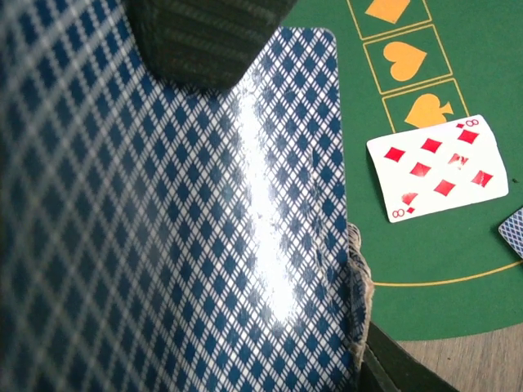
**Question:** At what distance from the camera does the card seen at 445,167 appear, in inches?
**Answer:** 8.6 in

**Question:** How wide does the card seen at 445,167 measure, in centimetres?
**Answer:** 5.9 cm

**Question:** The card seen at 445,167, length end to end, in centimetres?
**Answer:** 8.4 cm

